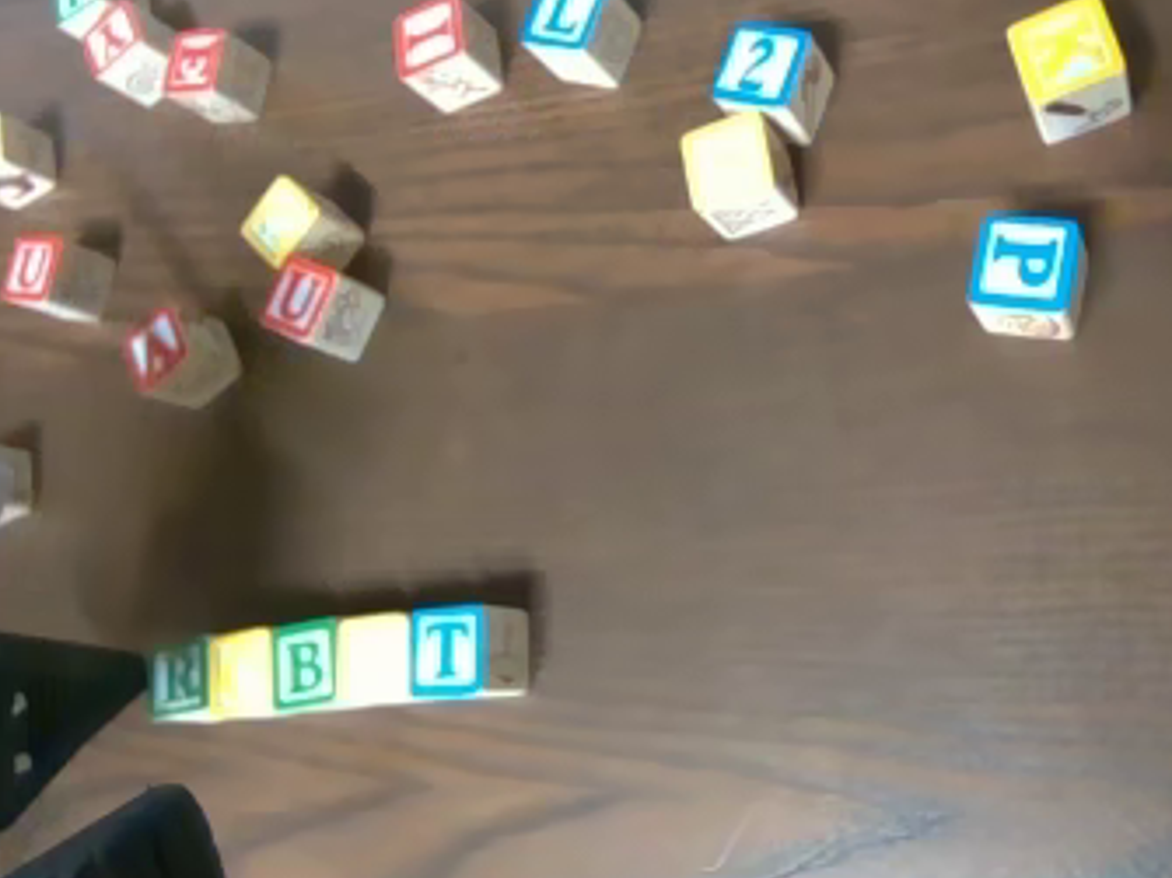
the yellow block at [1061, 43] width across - 2.9 cm
